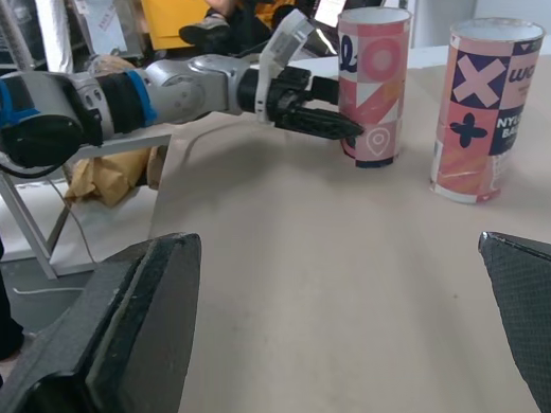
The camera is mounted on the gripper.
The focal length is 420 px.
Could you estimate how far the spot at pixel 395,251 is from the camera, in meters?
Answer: ~0.319 meters
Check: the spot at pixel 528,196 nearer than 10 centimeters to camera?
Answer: no
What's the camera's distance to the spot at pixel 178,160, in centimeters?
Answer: ~46.7 centimeters
